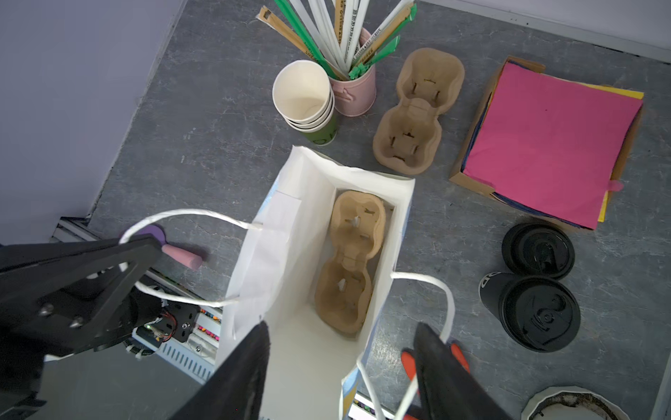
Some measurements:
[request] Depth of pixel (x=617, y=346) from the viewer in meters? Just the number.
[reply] 0.376
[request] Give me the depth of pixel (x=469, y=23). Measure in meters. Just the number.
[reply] 0.453
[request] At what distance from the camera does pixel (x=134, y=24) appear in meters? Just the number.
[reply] 0.561
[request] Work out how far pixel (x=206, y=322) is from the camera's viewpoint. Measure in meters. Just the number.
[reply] 0.499
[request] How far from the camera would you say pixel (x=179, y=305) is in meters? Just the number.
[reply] 0.507
